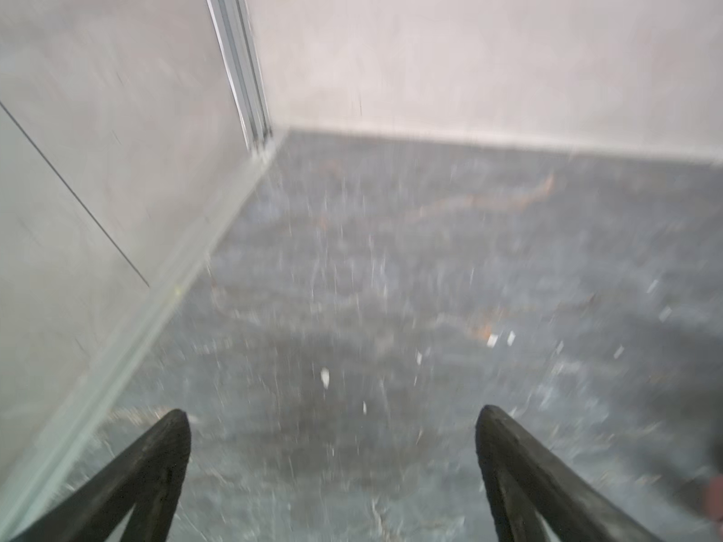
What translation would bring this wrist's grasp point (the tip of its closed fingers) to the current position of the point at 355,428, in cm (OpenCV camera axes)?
(0.5, 5.1, 11.1)

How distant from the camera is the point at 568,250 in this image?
0.984ft

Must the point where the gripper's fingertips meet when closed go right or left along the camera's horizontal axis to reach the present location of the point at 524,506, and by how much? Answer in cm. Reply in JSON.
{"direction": "right", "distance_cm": 4.7}

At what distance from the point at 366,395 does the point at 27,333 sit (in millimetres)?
267

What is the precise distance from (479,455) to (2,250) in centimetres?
31.2

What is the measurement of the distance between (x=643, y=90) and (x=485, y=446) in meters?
0.460

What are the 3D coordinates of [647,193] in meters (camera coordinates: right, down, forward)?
(0.300, -0.077, 0.348)

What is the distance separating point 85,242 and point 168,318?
10.0cm

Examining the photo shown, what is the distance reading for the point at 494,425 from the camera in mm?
92

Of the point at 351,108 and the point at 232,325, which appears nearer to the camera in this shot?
the point at 232,325

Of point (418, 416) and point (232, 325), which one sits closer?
point (418, 416)

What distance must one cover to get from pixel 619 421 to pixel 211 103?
1.634 ft

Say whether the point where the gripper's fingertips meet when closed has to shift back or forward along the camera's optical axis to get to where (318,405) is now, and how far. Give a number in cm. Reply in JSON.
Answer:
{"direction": "forward", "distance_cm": 11.8}

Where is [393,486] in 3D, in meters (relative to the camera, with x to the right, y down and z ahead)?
(0.018, 0.120, 0.189)

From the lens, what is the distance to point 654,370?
235 mm

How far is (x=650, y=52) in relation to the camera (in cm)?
34.3

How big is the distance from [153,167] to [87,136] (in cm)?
7.3

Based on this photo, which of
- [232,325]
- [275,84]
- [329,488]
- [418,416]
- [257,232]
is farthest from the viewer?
[275,84]

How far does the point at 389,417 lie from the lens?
8.34 inches

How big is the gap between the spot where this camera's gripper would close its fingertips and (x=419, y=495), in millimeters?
126

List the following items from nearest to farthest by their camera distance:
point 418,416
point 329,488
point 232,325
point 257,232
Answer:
point 329,488 < point 418,416 < point 232,325 < point 257,232

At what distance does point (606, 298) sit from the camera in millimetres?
269

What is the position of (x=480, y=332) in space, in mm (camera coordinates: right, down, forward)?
(91, 44, 249)

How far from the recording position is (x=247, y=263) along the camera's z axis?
0.946 feet

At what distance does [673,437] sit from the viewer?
210 millimetres

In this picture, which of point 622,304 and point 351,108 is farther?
point 351,108

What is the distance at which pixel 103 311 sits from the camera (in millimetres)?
278
